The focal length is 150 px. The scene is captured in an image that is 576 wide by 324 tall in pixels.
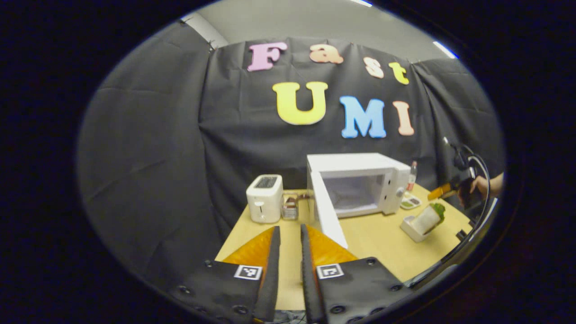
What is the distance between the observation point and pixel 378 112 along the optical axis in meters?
0.822

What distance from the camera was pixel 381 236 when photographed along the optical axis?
1.355ft

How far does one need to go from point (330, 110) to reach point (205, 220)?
3.702 feet

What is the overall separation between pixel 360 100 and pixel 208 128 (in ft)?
3.368

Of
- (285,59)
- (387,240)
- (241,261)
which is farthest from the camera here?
(285,59)

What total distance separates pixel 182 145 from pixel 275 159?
0.548 meters

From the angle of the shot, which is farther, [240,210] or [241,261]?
[240,210]

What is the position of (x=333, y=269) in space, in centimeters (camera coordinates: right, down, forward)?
(2.5, 6.6, 5.6)

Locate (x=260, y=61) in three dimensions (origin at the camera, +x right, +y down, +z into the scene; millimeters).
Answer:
(-191, -820, 741)

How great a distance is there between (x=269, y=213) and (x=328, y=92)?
88.2 centimetres

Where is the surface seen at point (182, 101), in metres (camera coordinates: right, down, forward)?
(-0.582, -0.403, 0.554)

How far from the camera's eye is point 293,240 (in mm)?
477

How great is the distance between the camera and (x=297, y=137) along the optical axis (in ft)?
2.800

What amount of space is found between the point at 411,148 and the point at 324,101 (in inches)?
32.88

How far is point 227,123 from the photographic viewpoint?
0.781 m

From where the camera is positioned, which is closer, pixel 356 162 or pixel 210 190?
pixel 356 162

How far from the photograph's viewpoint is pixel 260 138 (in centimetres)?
83.4

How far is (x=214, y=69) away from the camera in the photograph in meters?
0.691

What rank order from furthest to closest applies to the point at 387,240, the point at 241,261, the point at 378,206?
the point at 378,206 → the point at 387,240 → the point at 241,261

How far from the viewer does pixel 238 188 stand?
2.949 feet

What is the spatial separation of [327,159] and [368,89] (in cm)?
71.9

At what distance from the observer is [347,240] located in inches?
17.39

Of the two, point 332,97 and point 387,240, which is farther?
point 332,97
